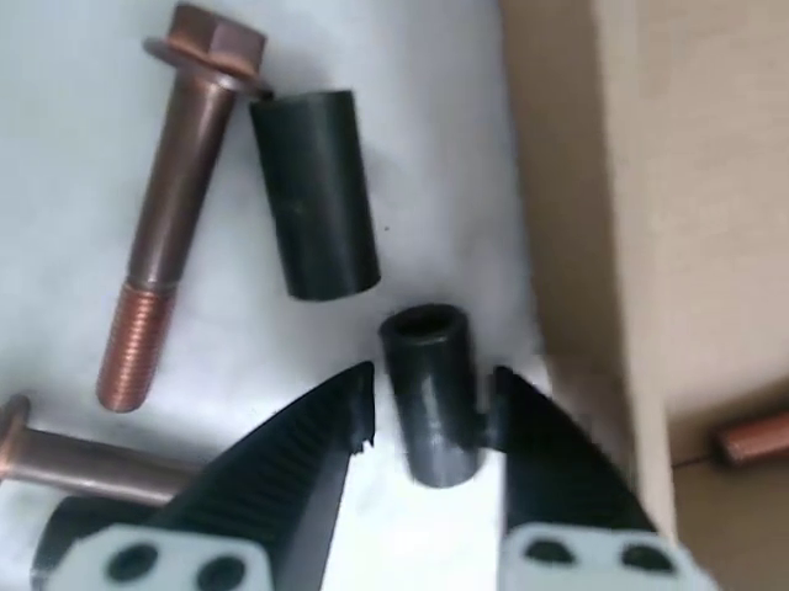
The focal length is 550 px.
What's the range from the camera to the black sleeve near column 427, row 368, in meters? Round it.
The black sleeve near column 427, row 368 sits about 0.11 meters away.
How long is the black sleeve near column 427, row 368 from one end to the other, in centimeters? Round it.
4 centimeters.
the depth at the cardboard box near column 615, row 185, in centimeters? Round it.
Approximately 8 centimeters.
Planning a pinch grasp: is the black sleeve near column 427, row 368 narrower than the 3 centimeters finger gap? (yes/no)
yes
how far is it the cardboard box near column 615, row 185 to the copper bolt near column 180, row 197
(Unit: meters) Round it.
Roughly 0.07 meters.
